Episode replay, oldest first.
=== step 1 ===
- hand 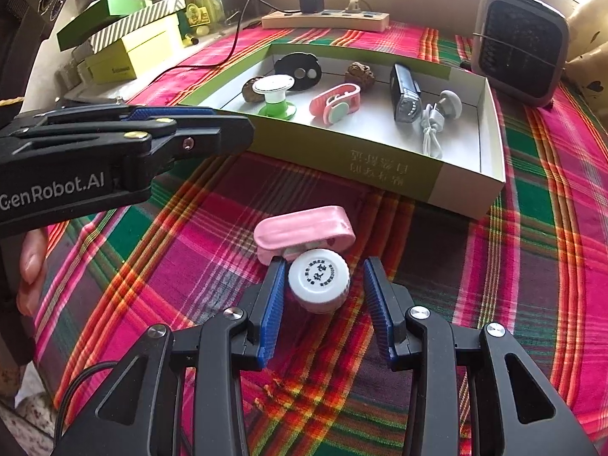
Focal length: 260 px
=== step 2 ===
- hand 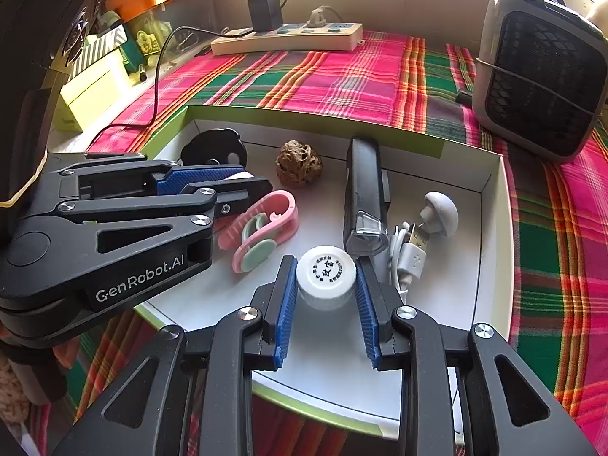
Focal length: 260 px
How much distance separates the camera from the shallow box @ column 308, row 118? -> The depth is 0.164 m.
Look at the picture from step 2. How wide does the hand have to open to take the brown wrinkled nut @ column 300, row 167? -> Somewhere near 0.027 m.
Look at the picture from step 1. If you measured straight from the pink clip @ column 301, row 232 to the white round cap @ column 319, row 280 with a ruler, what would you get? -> I'd say 0.024 m.
